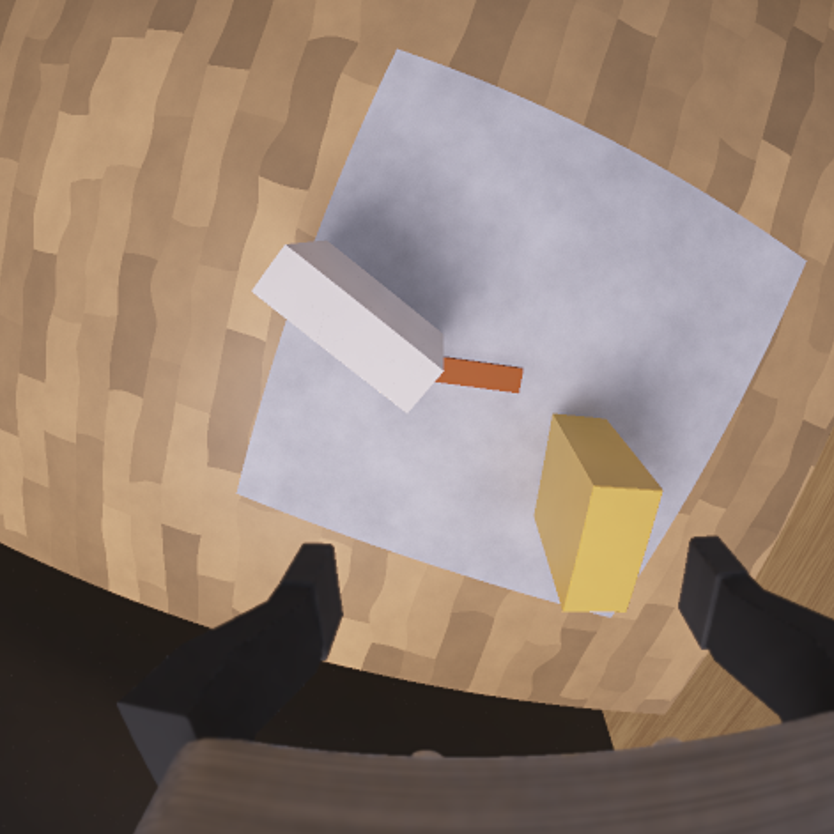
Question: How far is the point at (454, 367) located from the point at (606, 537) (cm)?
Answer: Roughly 18.9 cm

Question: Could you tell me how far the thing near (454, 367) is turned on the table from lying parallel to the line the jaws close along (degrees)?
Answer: Roughly 10°

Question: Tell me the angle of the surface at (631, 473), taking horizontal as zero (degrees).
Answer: Roughly 90°

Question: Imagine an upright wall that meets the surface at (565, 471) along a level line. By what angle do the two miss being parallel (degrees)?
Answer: Roughly 0°

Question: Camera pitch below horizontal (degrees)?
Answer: Roughly 71°

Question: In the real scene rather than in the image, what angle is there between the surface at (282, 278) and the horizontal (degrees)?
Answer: Roughly 0°

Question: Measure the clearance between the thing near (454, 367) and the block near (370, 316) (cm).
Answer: Roughly 0.8 cm

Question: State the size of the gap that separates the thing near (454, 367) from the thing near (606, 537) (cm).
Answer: Roughly 3.6 cm

